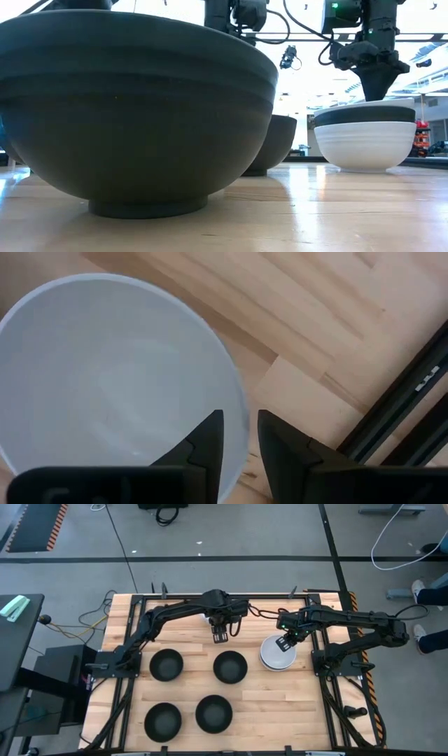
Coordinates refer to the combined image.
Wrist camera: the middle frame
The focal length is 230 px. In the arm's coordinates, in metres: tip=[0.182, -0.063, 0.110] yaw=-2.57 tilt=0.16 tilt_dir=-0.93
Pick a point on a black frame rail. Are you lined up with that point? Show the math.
Black frame rail: pixel (405, 398)
Spot straight below the gripper: (234, 372)
Error right in the picture ≈ 0.173 m
Error up in the picture ≈ -0.025 m
Picture right, in the arm's axes = (cos(yaw), sin(yaw)) = (cos(-2.57), sin(-2.57)) = (-0.841, -0.541)
Picture up, in the arm's axes = (-sin(yaw), cos(yaw)) = (0.541, -0.841)
Move = error right · picture right + error up · picture up = 0.173 · (-0.841, -0.541) + (-0.025) · (0.541, -0.841) = (-0.159, -0.073) m
Goal = tip + move = (0.182, -0.063) + (-0.159, -0.073) = (0.023, -0.136) m
Distance to move = √((-0.159)² + (-0.073)²) = 0.175 m
Lined up (within 0.02 m)? 0.175 ≥ 0.02, so no
